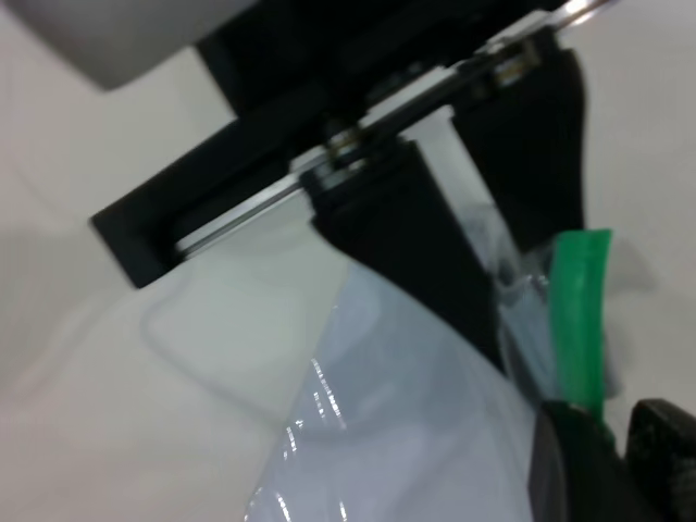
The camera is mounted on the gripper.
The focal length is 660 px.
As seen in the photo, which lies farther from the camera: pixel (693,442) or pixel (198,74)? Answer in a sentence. Of pixel (693,442) and pixel (198,74), the more remote from the camera is pixel (198,74).
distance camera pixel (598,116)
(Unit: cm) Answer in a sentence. Pixel (598,116) has a depth from the camera of 32.9 cm.
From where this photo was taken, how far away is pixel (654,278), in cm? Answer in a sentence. Pixel (654,278) is at a depth of 28.9 cm.
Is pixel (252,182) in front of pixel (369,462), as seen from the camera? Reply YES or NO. YES
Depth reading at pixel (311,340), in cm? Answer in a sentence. Pixel (311,340) has a depth from the camera of 31.9 cm.
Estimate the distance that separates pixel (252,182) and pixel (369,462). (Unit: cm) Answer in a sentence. Pixel (252,182) and pixel (369,462) sit about 17.6 cm from each other.
